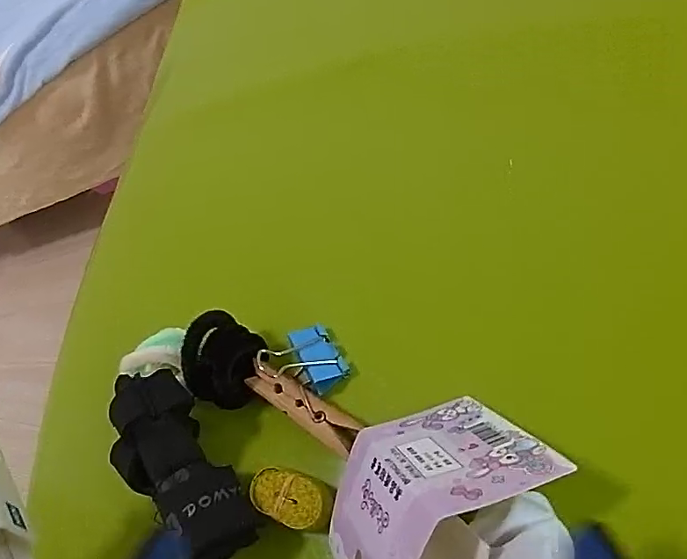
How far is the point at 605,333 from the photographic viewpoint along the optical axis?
0.549 ft

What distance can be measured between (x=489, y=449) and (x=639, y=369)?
63 mm

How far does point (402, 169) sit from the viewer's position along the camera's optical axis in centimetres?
24.2

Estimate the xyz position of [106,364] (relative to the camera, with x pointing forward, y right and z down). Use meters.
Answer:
(0.281, -0.133, 0.043)

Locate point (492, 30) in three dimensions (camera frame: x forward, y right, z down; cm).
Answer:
(26.2, 7.6, -13.7)

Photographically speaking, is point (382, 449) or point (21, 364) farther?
point (21, 364)

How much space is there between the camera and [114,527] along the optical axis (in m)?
0.23

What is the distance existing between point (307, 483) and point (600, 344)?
0.368 feet

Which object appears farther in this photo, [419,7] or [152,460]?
[419,7]

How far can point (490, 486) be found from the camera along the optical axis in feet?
0.40

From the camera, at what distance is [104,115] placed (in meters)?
0.73

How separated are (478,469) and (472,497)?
1.2cm

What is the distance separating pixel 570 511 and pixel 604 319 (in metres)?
0.07

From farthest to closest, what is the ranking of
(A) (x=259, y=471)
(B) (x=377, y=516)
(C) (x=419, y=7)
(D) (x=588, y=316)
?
1. (C) (x=419, y=7)
2. (A) (x=259, y=471)
3. (D) (x=588, y=316)
4. (B) (x=377, y=516)

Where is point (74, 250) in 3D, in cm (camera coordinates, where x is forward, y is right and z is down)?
(113.6, -61.4, -8.9)

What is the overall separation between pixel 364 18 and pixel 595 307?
0.24 meters

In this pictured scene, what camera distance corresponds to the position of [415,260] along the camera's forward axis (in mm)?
215

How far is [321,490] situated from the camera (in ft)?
0.58

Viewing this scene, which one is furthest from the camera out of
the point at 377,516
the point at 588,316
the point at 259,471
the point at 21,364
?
the point at 21,364

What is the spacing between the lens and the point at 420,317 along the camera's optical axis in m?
0.20

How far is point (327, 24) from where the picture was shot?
13.12 inches

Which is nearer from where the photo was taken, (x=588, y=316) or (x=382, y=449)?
(x=382, y=449)

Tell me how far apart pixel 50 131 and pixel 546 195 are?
0.83 meters
